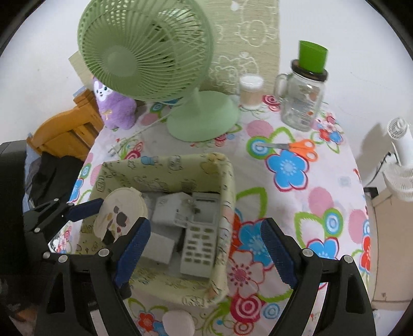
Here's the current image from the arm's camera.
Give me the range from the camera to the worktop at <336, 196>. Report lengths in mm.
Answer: 210 millimetres.
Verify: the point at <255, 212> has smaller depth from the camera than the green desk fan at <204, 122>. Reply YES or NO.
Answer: YES.
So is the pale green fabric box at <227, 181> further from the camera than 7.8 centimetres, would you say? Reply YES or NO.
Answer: YES.
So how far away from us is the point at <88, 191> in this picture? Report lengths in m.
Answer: 0.325 metres.
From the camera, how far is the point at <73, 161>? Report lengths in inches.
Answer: 27.5 inches.
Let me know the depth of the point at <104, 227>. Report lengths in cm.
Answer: 15.3 centimetres.
